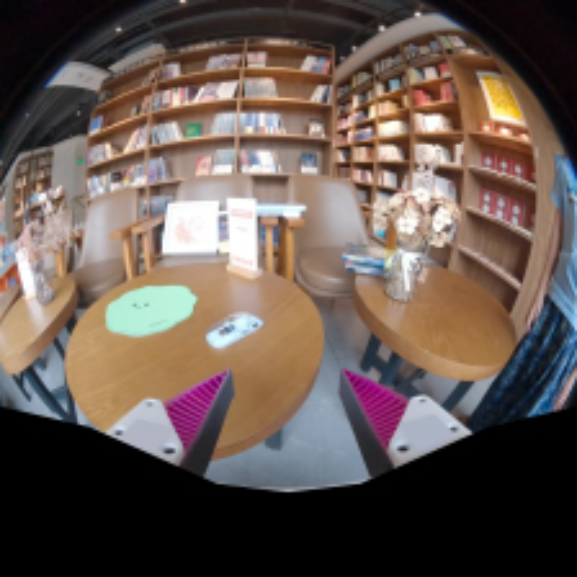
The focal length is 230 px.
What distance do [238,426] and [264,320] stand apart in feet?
0.783

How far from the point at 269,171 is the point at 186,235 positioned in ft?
3.913

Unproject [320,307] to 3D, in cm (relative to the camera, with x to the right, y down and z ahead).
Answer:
(22.4, 14.0, 156.5)

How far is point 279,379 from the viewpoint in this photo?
0.326 metres

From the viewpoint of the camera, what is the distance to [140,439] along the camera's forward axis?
60 millimetres

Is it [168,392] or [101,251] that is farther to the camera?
[101,251]

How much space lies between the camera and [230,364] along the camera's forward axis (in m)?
0.346

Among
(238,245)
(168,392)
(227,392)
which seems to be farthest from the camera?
(238,245)

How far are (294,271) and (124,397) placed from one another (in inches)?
35.84

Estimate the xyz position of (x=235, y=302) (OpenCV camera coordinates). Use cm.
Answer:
(-12.3, 3.5, 51.3)

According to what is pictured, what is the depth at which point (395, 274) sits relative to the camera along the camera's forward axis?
0.537 m

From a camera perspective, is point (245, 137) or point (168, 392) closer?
point (168, 392)

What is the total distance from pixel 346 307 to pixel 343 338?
1.158ft

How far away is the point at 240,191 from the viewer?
1.173m

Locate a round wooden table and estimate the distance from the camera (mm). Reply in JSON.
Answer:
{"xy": [194, 374], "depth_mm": 317}

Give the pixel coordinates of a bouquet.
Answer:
(405, 238)

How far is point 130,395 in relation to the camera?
25.3cm

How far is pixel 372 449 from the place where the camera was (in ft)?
0.252

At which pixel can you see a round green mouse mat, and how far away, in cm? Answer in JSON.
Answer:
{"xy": [150, 310], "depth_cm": 45.4}

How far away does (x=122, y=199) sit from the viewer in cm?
100.4

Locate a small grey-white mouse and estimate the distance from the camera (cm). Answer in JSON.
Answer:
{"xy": [233, 331], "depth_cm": 40.1}

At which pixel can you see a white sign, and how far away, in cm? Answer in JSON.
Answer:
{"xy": [191, 227], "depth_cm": 107.1}
